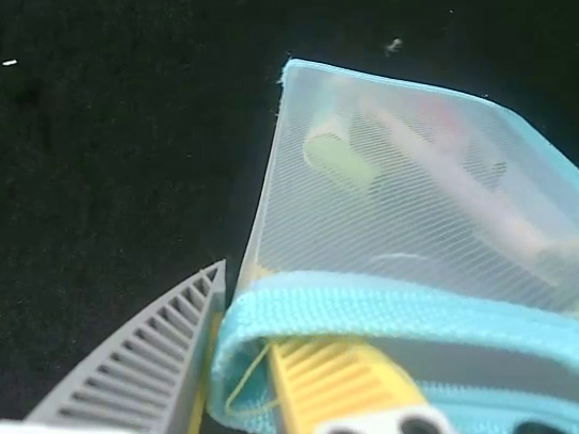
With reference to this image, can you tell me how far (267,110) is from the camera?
286 mm

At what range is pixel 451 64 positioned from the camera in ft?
0.955

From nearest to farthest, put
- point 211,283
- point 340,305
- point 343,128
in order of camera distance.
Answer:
point 340,305 → point 211,283 → point 343,128

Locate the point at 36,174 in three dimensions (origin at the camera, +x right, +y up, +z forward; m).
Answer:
(-0.145, 0.025, 0.278)

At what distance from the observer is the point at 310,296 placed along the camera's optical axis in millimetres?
100

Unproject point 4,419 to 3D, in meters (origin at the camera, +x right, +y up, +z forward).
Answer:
(-0.155, -0.110, 0.265)

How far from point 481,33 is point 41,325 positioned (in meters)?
0.307

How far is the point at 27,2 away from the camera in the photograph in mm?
289

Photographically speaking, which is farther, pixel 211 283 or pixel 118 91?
pixel 118 91

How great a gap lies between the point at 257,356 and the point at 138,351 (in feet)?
0.082

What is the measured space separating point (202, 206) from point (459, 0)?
0.654 ft

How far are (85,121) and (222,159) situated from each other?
0.083 metres

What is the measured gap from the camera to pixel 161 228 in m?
0.277

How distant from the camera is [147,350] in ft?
0.309

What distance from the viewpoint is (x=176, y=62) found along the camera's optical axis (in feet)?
0.943

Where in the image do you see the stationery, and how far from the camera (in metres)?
(455, 192), 0.237 metres

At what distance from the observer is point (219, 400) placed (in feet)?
0.363

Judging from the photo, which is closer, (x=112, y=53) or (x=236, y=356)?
(x=236, y=356)
